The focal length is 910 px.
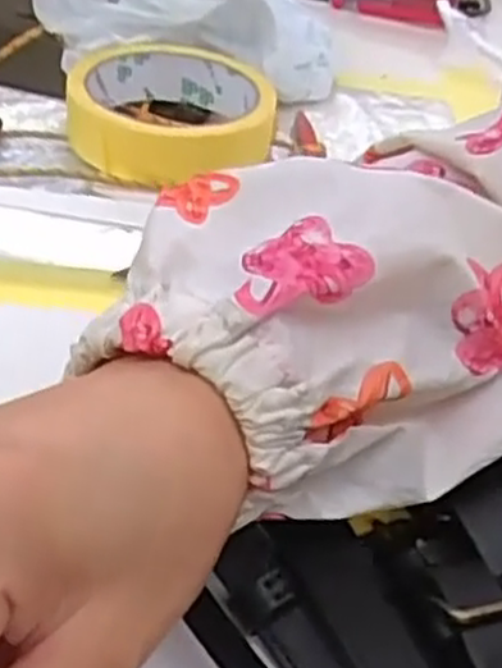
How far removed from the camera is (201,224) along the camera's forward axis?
0.782ft

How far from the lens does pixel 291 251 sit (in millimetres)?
205

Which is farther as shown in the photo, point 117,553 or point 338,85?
point 338,85

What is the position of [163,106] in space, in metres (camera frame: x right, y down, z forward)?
(-0.045, -0.114, 0.467)

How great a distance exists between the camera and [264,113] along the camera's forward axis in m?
0.414

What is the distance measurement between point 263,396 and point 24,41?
1.051 feet

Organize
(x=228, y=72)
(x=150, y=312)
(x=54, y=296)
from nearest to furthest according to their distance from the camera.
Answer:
(x=150, y=312) < (x=54, y=296) < (x=228, y=72)

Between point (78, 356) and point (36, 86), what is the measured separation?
30.4cm

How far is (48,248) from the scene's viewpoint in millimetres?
375

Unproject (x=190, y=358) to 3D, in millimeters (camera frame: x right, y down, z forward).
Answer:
(-13, 5, 189)

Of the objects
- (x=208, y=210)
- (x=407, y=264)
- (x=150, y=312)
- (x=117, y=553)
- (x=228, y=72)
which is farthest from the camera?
(x=228, y=72)

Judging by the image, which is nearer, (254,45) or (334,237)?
(334,237)

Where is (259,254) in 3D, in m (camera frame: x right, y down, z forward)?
(0.002, -0.018, 0.214)

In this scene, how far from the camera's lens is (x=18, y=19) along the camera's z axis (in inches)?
20.25

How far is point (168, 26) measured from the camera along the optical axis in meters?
0.456

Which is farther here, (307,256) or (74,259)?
(74,259)

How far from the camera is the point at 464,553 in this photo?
0.760 feet

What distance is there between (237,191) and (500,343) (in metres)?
0.079

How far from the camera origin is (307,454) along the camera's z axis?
0.658ft

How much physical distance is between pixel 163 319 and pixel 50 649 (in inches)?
2.85

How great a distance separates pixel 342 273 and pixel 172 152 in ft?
0.666

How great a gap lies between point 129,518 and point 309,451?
51 mm

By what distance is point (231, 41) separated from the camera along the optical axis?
47.5cm
